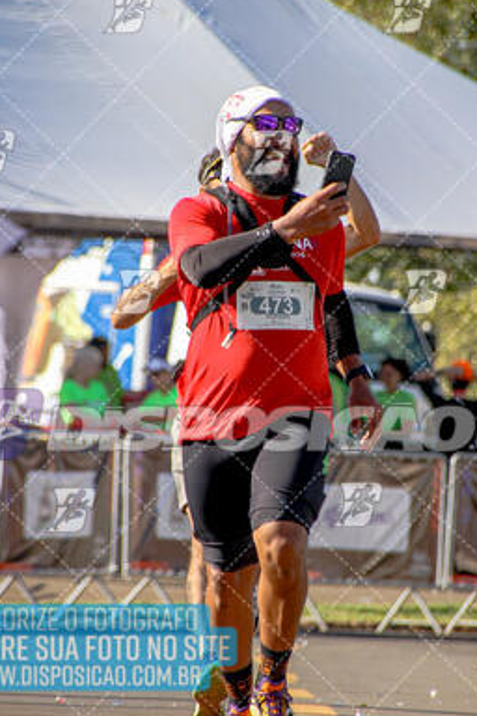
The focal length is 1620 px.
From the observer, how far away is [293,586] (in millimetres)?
4981

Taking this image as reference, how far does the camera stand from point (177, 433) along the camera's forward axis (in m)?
5.47

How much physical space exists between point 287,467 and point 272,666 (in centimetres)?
62

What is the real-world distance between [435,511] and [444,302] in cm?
2040

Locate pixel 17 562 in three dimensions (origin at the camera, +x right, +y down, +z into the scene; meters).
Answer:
(-1.40, 1.29, 10.28)

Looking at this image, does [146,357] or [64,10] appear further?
[146,357]

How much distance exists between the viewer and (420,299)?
53.5 ft

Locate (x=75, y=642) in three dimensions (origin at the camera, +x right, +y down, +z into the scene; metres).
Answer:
(-0.94, 1.63, 9.34)

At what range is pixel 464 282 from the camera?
29.2m

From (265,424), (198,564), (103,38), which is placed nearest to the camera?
(265,424)

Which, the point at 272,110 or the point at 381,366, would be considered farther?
the point at 381,366

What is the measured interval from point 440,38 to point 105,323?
12131 millimetres

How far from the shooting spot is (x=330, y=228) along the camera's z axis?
4.98 meters

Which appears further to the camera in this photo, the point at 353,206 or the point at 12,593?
the point at 12,593

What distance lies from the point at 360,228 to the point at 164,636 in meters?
4.51

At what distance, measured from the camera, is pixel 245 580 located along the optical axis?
5.36 metres

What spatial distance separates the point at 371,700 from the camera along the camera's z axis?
7.78 m

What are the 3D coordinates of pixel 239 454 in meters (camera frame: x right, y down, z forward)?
(0.00, 0.30, 5.11)

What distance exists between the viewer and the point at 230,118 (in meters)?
5.17

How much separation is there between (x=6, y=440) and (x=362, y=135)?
18.5 feet

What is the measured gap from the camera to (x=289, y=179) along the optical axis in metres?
5.19

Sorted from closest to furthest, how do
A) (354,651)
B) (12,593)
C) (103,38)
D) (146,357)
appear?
(354,651) < (12,593) < (103,38) < (146,357)

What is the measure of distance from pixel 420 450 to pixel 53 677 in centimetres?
403
